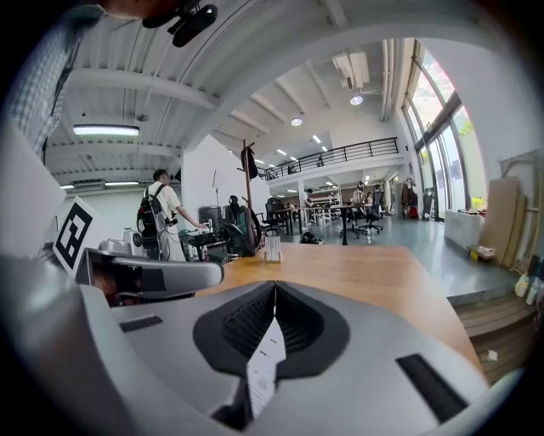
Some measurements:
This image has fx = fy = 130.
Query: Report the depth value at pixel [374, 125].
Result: 12.3 ft
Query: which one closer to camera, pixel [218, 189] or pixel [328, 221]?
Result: Pixel [218, 189]
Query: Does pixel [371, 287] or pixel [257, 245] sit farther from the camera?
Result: Pixel [257, 245]
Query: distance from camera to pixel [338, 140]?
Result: 15.6 ft
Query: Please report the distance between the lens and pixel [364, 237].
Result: 7.8 ft
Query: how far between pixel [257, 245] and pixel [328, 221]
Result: 15.0 ft
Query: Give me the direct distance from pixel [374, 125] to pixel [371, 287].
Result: 21.0 ft
